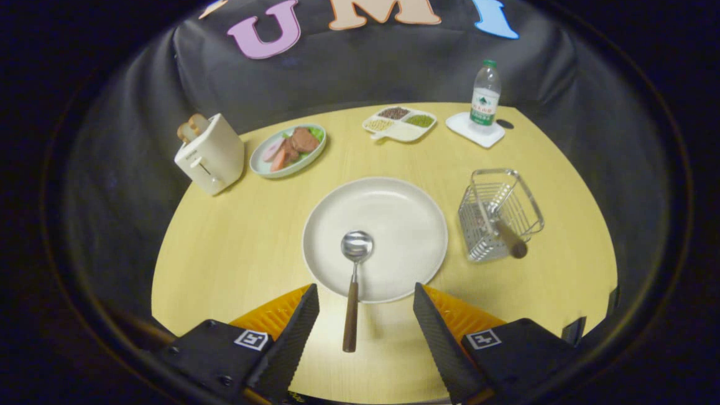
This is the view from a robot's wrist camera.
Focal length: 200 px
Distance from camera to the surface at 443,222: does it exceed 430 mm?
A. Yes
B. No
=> B.
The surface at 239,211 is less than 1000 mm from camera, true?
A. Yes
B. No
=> A.
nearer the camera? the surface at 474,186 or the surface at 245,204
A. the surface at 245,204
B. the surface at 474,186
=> B.
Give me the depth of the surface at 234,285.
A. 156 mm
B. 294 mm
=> B.
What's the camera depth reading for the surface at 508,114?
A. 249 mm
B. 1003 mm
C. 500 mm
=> C.
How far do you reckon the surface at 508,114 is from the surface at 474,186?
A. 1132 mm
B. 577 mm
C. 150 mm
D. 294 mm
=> B.
